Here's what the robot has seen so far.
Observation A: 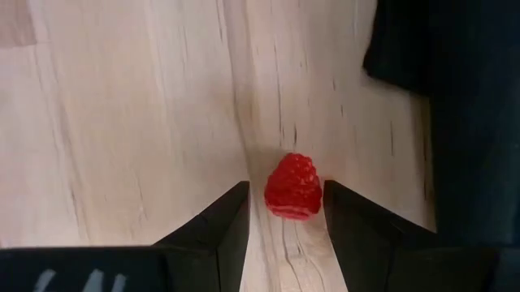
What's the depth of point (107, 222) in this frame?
4.8 inches from the camera.
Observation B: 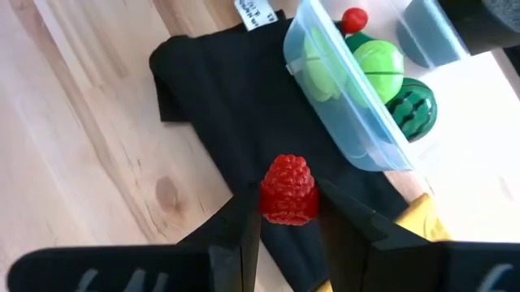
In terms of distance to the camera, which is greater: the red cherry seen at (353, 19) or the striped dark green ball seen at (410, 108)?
The red cherry is the more distant one.
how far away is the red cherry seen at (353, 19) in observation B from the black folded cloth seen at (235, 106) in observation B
Looks like 5.8 inches.
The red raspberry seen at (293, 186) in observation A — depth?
Roughly 4.2 inches from the viewpoint.
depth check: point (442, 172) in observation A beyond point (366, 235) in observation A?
Yes.
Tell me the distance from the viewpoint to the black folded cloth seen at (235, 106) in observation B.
The camera is 8.9 inches from the black folded cloth seen at (235, 106) in observation B.
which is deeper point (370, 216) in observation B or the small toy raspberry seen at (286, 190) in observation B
The small toy raspberry seen at (286, 190) in observation B sits farther back.
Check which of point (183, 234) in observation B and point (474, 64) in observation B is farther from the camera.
That's point (474, 64) in observation B.
